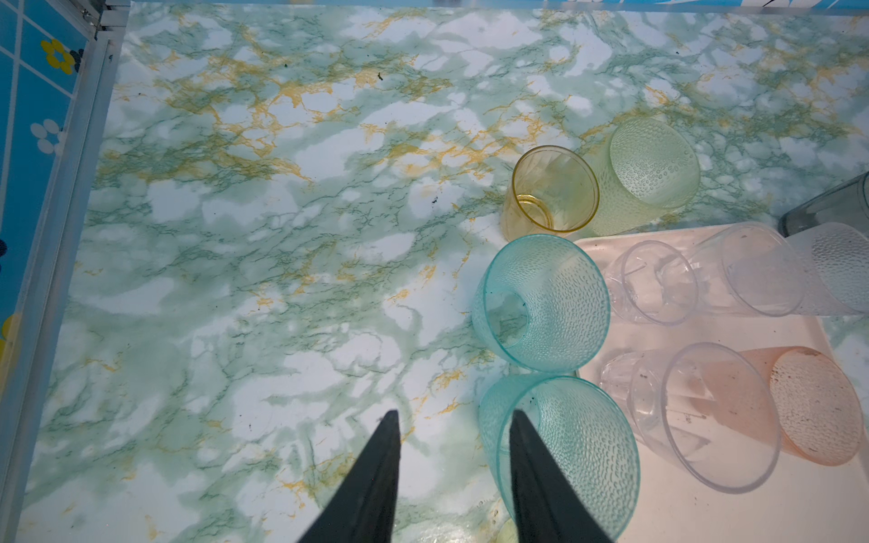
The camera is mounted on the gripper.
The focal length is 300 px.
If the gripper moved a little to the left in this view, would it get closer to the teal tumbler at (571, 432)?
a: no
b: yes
a: no
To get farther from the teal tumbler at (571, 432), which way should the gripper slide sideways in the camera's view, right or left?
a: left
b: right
a: left
